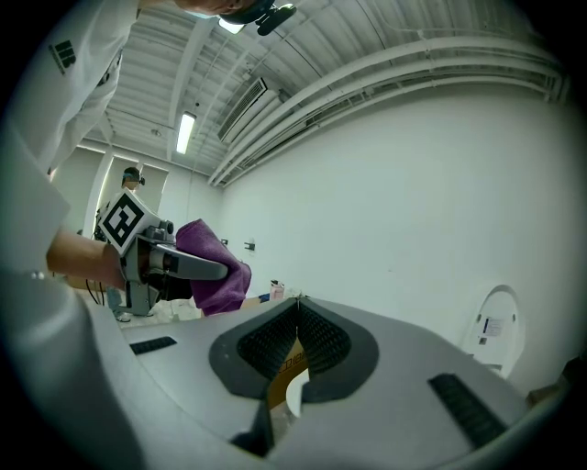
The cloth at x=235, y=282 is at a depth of 0.2 m.
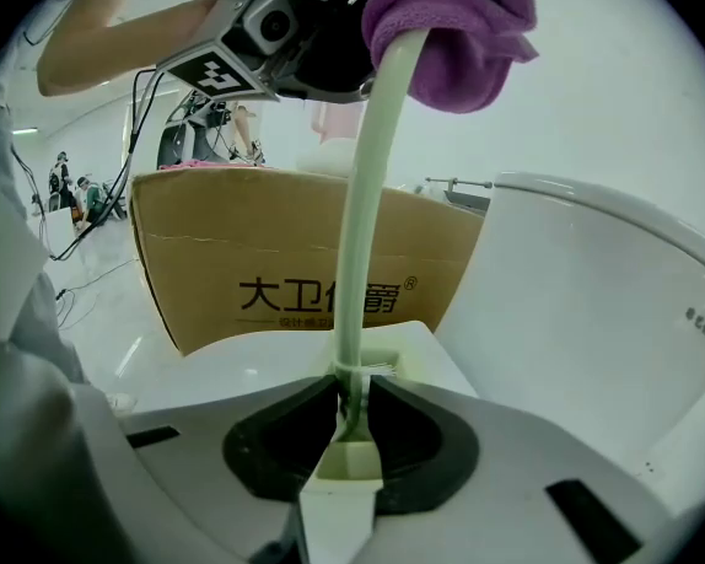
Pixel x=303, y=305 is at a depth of 0.4 m.
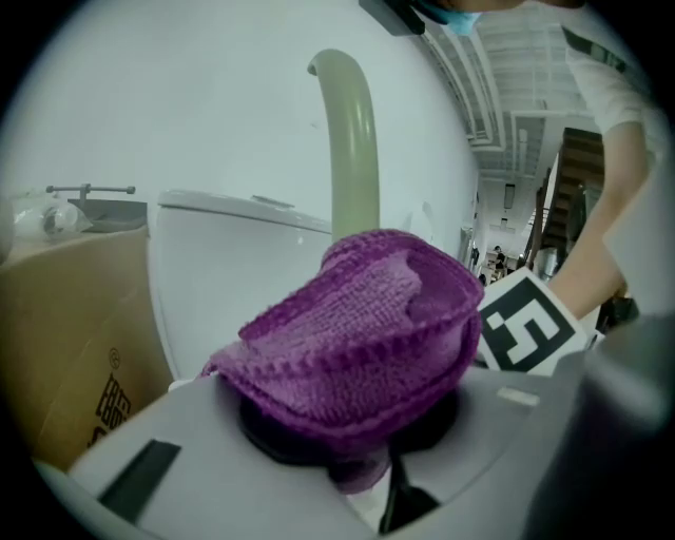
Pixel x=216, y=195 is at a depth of 0.2 m.
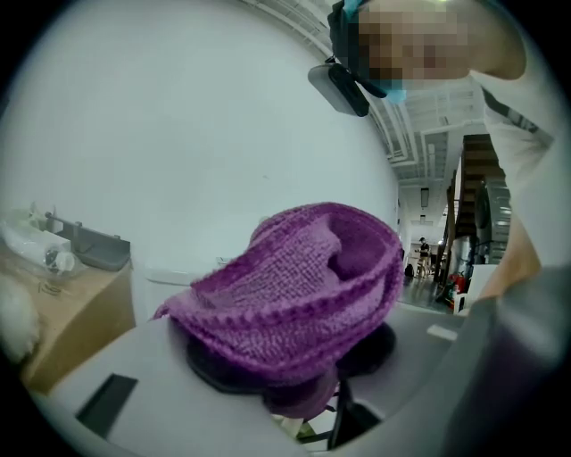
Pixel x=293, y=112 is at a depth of 0.6 m.
